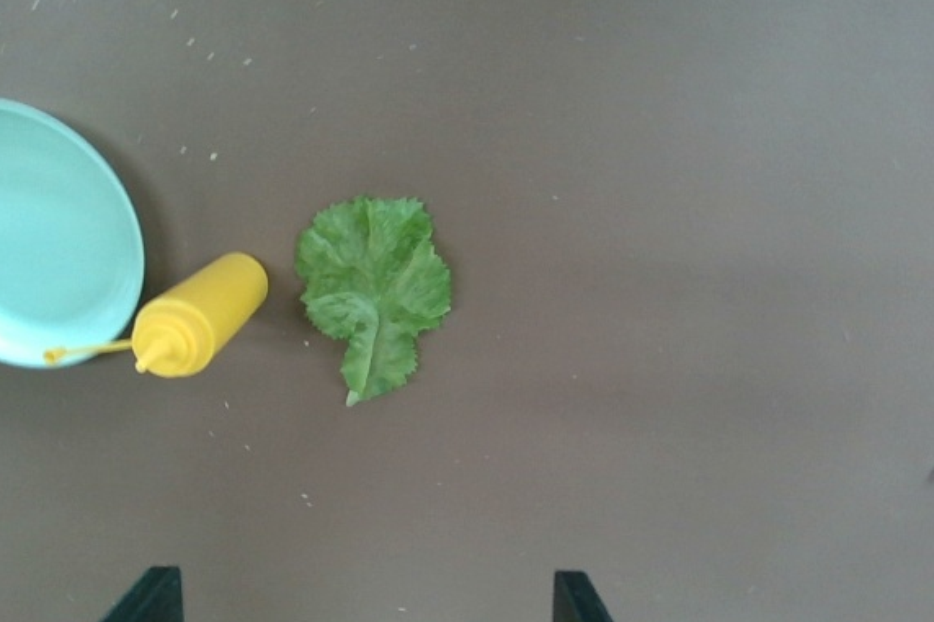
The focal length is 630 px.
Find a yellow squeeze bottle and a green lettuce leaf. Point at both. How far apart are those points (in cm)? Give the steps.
Yellow squeeze bottle: at (185, 327), depth ~ 35.6 cm
Green lettuce leaf: at (369, 266), depth ~ 48.0 cm
Difference in the image plane ~ 10.8 cm
Depth difference = 48.0 - 35.6 = 12.4 cm
Total distance = sqrt(difference in the image plane**2 + depth difference**2) = sqrt(10.8**2 + 12.4**2) = 16.4 cm
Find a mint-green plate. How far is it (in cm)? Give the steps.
Position in the image: (17, 245)
Edge pixels: (16, 103), (16, 364)
Span in the image = 364 - 103 = 261 px
Real span ~ 20.0 cm
Distance from the camera = focal length * real span / span in the image = 630 * 20.0 / 261 = 48.3 cm
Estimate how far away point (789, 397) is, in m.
0.514
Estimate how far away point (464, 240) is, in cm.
48.0
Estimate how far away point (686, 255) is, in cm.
47.7
